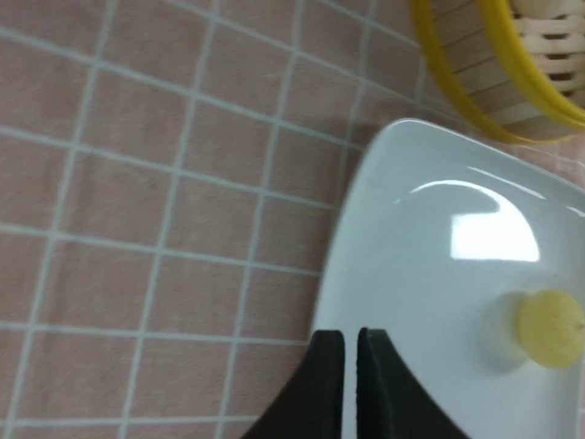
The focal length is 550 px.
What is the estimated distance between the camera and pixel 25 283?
0.248 metres

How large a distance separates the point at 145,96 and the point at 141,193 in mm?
48

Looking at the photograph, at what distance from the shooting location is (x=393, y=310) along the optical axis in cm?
34.2

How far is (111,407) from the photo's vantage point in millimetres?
263

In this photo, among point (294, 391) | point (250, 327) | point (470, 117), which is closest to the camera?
point (294, 391)

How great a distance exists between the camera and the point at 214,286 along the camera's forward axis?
29.1cm

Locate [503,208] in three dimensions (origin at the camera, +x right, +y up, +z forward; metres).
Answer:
(0.154, 0.008, 0.396)

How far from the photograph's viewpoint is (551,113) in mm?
337

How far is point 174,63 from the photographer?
0.285 m

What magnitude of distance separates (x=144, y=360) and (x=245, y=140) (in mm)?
124

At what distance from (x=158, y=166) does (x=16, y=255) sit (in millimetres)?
75

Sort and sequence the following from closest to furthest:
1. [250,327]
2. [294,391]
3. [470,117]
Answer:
[294,391] < [250,327] < [470,117]

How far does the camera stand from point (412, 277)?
13.82 inches

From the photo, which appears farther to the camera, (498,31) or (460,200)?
(460,200)

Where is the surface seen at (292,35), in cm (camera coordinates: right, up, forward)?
(0.0, 10.6, 32.0)

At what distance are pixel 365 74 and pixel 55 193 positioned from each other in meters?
0.194

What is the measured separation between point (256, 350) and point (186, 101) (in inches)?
5.39

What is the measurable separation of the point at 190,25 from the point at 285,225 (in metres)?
0.117

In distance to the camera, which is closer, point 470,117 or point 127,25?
point 127,25

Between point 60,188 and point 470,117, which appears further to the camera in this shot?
point 470,117

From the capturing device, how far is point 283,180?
313 mm

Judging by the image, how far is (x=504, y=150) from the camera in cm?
41.2

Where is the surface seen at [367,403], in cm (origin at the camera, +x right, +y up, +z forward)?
(1.3, -3.1, 9.2)
